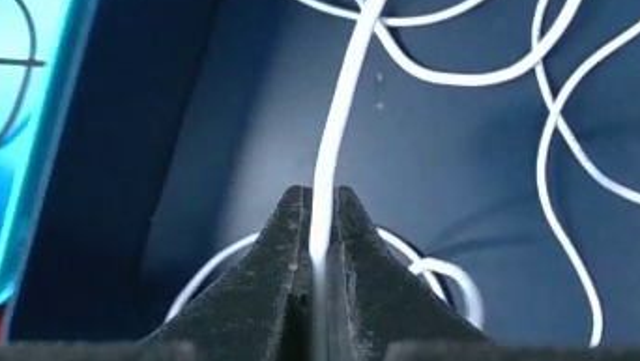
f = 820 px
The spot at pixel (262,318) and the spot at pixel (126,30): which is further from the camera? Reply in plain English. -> Comparing the spot at pixel (262,318) with the spot at pixel (126,30), the object at greater depth is the spot at pixel (126,30).
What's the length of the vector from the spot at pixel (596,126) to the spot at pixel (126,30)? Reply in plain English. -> The estimated distance from the spot at pixel (126,30) to the spot at pixel (596,126) is 109 millimeters.
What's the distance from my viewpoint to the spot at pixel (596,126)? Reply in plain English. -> The z-distance from the camera to the spot at pixel (596,126) is 187 millimeters.
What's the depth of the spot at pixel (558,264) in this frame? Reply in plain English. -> The distance between the lens and the spot at pixel (558,264) is 195 millimeters.
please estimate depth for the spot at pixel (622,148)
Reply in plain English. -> The distance between the lens and the spot at pixel (622,148) is 186 millimeters.
